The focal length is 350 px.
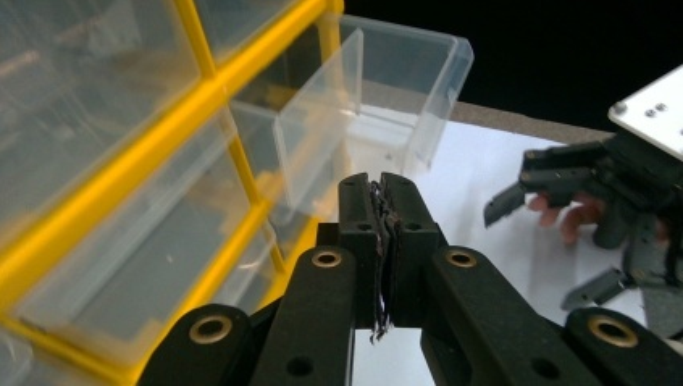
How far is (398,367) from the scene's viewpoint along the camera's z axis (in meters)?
0.282

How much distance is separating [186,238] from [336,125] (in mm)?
132

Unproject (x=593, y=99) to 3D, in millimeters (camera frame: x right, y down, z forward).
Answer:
(836, -311, 1156)

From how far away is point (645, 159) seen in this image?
23.6 centimetres

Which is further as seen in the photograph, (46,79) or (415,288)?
(46,79)

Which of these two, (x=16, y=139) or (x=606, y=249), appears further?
(x=606, y=249)

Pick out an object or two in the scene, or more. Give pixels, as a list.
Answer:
- clear drawer (386, 88)

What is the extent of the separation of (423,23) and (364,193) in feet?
4.081

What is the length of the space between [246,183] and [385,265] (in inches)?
6.21

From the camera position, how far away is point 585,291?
0.221 meters

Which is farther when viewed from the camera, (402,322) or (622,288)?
(622,288)

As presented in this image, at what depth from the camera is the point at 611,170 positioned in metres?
0.256

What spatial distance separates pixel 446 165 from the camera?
422mm

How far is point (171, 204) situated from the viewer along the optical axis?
0.165 meters

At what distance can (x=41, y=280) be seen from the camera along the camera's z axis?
0.115 meters

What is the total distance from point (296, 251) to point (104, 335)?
0.188m

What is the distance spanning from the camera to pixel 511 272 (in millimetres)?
329

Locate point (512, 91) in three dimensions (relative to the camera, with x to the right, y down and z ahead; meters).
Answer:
(0.603, -0.359, 1.230)
